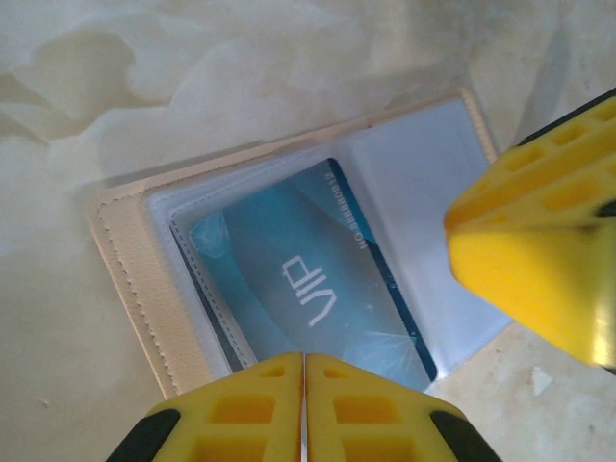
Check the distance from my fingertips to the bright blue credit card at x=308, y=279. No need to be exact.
3 cm.
